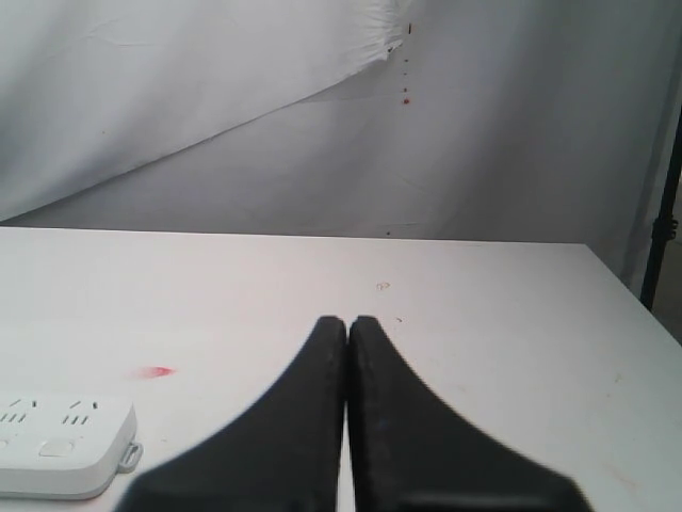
How far off is the power strip at [59, 432] from whoever took this picture (mm)? Answer in JSON.
=> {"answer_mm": 345}
How far off is the spot at [355, 132] from whoever took this picture (mm)? Answer in JSON.
=> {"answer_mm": 833}
How far off is the dark pole at [663, 213] from whoever took this picture (mm)? Answer in JSON.
=> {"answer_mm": 819}
How far off is the spot at [627, 323] from whoever took this picture (mm)? Answer in JSON.
=> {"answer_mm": 522}
